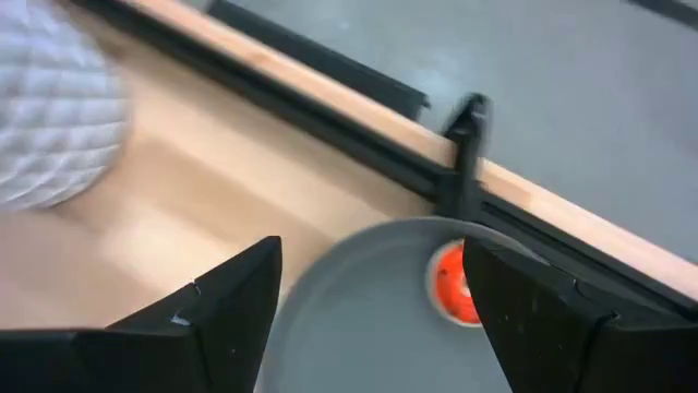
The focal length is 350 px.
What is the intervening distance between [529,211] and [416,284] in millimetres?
89

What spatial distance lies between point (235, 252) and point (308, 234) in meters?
0.05

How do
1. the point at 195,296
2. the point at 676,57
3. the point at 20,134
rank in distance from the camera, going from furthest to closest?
the point at 676,57 → the point at 20,134 → the point at 195,296

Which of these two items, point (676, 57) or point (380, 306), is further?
point (676, 57)

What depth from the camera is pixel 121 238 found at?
0.784ft

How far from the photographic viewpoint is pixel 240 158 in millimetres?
245

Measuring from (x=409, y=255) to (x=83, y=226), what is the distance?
222 millimetres

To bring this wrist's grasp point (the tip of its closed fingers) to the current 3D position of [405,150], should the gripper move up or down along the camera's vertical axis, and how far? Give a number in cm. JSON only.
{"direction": "up", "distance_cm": 4.6}

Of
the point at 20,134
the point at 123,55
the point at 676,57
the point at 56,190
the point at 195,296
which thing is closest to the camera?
the point at 195,296

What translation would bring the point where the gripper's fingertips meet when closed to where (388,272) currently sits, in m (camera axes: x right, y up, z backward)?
(0.016, -0.030, -0.115)

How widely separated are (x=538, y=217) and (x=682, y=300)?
0.09m

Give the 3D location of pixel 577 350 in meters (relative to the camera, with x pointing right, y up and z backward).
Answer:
(0.041, -0.028, -0.063)

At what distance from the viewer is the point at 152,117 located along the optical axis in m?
0.25

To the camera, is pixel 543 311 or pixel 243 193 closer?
pixel 543 311

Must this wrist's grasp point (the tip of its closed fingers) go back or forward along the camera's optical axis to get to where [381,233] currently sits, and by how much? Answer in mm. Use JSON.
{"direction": "forward", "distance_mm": 107}

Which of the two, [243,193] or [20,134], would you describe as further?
[243,193]

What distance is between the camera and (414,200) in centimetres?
23.5

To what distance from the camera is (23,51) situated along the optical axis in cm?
17.1

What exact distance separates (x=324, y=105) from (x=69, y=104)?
147 mm

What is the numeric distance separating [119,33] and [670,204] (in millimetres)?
1020

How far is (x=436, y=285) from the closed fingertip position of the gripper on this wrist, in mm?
112

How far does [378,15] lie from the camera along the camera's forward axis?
0.86m

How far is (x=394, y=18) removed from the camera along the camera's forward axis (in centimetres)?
86.2

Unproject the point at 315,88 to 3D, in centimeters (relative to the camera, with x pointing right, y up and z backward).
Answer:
(-2.1, 7.3, -24.5)

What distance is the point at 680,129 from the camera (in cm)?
80.4

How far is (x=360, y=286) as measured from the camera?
223 mm

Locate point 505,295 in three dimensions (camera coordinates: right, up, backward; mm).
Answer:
(38, -24, -84)
